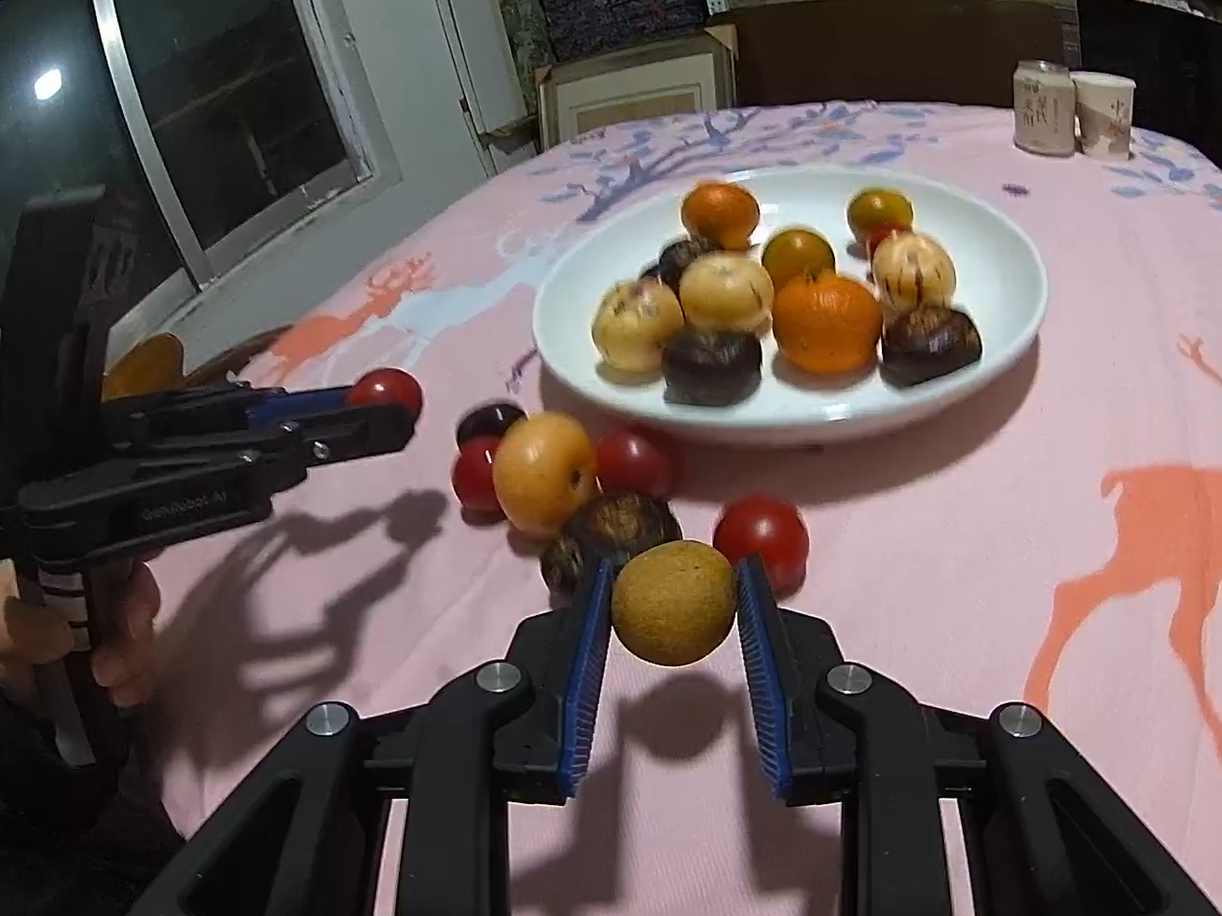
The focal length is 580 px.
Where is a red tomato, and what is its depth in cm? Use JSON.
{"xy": [767, 528], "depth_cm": 16.7}
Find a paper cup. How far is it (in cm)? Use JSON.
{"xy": [1104, 99], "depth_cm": 36.5}
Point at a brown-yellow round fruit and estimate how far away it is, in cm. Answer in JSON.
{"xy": [674, 595], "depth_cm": 11.4}
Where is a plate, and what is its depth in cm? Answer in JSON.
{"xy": [1000, 271], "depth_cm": 25.1}
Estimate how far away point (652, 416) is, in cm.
19.9
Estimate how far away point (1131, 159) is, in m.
0.399
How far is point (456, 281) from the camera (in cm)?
42.6
